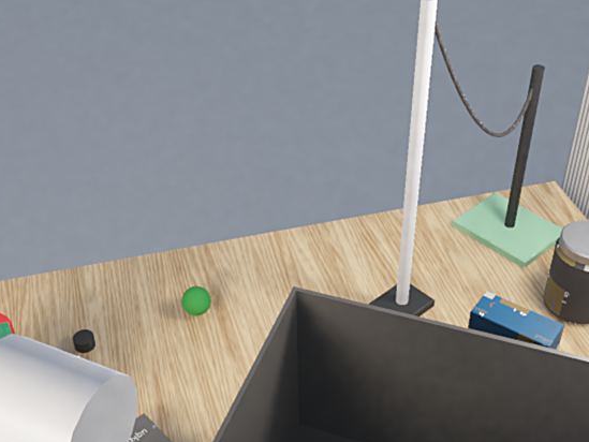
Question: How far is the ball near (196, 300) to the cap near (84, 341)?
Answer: About 154 mm

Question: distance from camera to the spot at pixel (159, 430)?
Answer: About 983 mm

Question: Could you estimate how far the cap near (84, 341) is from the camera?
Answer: About 1105 mm

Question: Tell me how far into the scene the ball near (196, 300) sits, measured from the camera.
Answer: About 1136 mm

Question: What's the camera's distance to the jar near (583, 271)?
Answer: About 1081 mm

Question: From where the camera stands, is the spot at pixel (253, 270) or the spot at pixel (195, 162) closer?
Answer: The spot at pixel (253, 270)

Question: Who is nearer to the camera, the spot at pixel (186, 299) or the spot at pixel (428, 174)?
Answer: The spot at pixel (186, 299)

